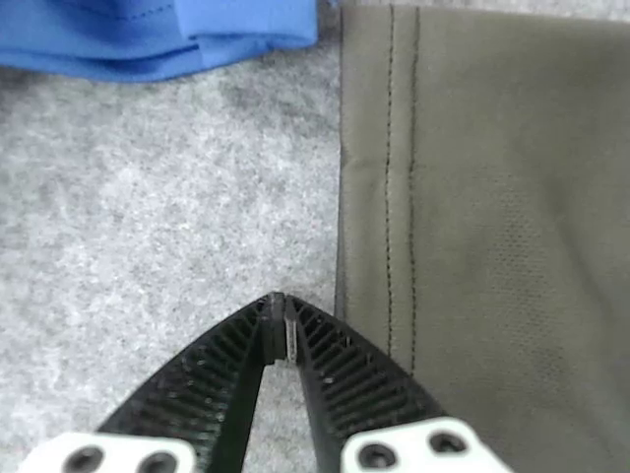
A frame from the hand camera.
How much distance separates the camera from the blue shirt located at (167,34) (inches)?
4.5 inches
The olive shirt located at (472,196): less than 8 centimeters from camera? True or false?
False
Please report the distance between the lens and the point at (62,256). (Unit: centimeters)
12.5 centimeters
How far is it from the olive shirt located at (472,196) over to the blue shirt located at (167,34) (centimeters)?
9.0 centimeters
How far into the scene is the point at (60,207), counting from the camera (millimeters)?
124 millimeters
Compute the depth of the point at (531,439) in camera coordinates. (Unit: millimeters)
122 millimeters
